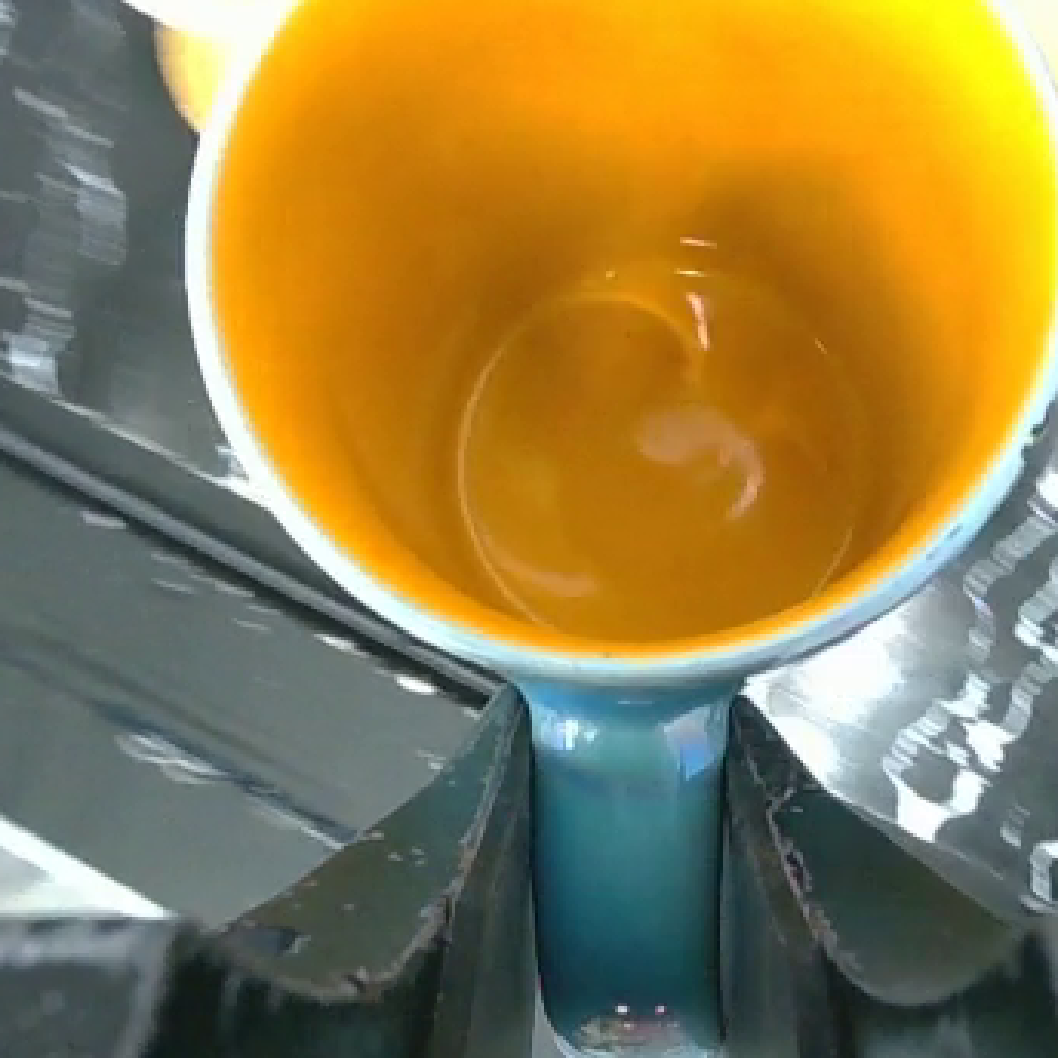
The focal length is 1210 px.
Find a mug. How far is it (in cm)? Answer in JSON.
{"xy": [635, 216], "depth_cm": 15.1}
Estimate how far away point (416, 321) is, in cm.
14.0
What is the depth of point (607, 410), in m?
0.156
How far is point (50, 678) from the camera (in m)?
0.392
